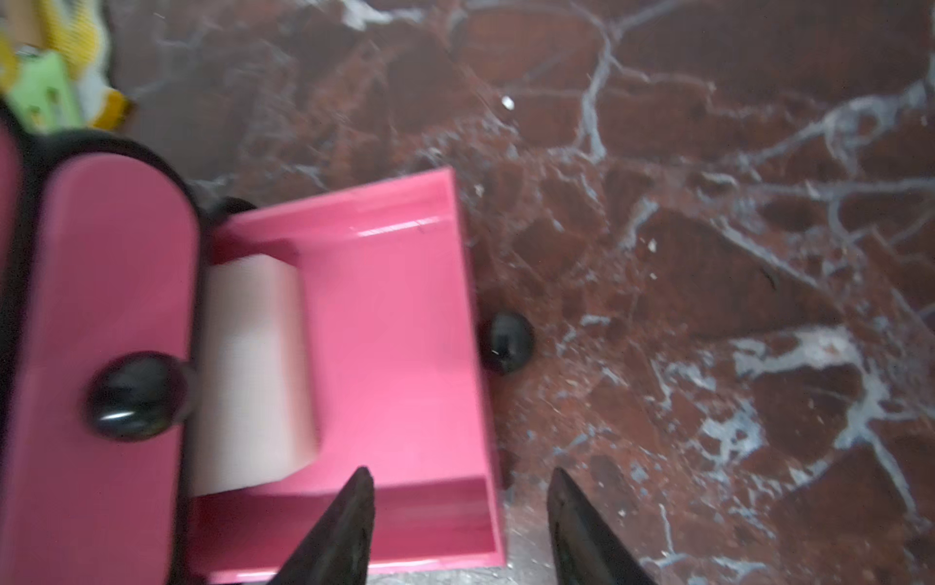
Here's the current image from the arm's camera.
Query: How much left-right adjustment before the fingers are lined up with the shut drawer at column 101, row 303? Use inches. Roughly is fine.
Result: Left: 5 in.
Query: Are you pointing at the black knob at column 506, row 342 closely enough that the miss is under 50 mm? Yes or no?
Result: Yes.
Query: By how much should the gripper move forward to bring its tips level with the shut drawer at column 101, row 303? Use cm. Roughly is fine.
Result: Approx. 4 cm.
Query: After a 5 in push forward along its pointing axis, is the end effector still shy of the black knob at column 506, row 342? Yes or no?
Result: No.
